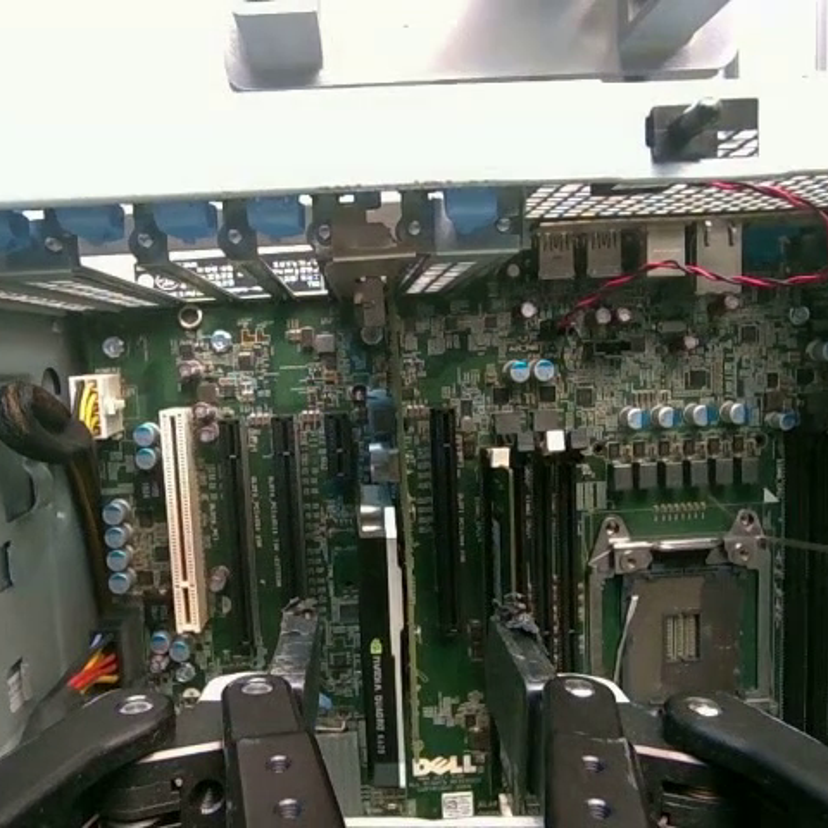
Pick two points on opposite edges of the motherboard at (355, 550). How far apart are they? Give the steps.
Actual span ≈ 27.4 cm
Opposite edges: (117, 598), (782, 467)
Span in the image = √((782 - 117)² + (598 - 467)²) = 678 px
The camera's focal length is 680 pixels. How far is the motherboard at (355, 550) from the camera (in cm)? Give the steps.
Depth = focal length · actual span / span in the image = 680 · 27.4 / 678 = 27.5 cm
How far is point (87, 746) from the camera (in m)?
0.085
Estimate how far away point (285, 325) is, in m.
0.264
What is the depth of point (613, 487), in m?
0.269
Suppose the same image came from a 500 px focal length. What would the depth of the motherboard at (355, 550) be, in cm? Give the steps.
Depth = focal length · actual span / span in the image = 500 · 27.4 / 678 = 20.2 cm
